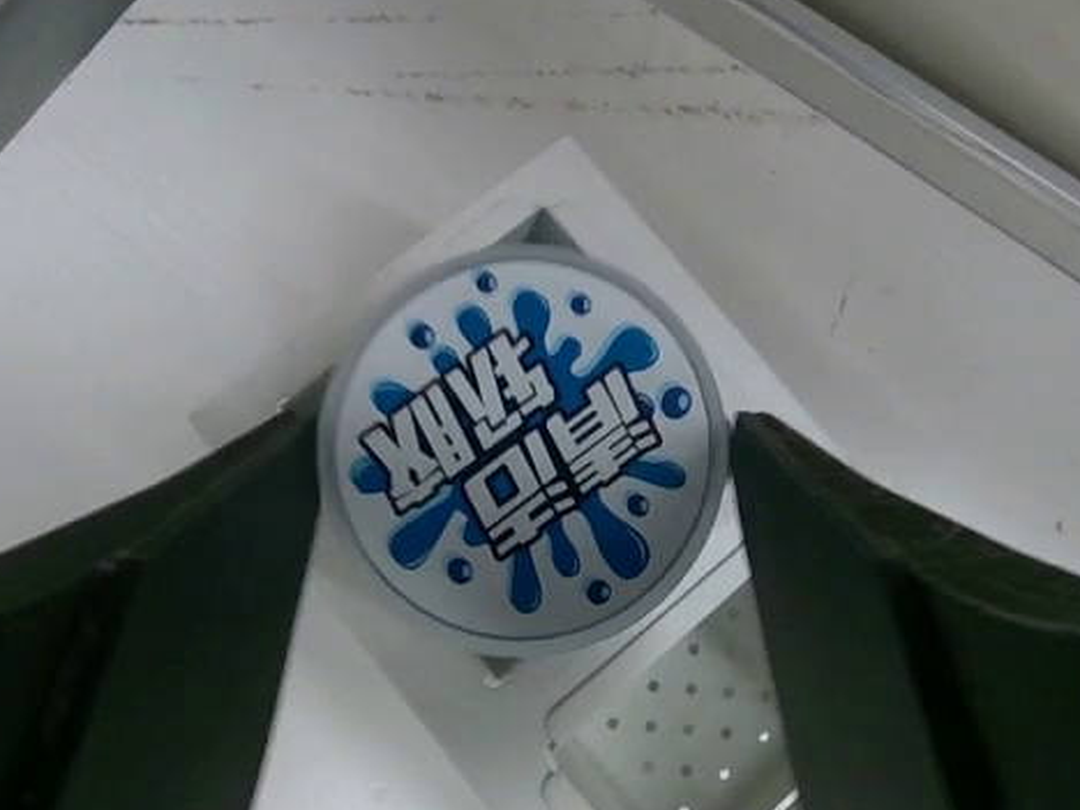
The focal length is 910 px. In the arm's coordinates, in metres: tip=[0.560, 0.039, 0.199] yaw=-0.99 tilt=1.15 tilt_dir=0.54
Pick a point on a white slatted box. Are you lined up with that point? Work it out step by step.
White slatted box: pixel (555, 746)
Spot straight below the gripper: (499, 503)
Offset right in the picture ≈ 0.008 m
Offset up in the picture ≈ -0.058 m
Picture right, in the arm's axes = (cos(yaw), sin(yaw)) = (cos(-0.99), sin(-0.99)) = (0.549, -0.836)
Picture up, in the arm's axes = (-sin(yaw), cos(yaw)) = (0.836, 0.549)
Move = offset right × picture right + offset up × picture up = 0.008 × (0.549, -0.836) + (-0.058) × (0.836, 0.549) = (-0.044, -0.039) m
Goal = tip + move = (0.560, 0.039) + (-0.044, -0.039) = (0.516, 0.000) m
Length of the move = √((-0.044)² + (-0.039)²) = 0.059 m
Lined up (within 0.02 m)? 0.059 ≥ 0.02, so no
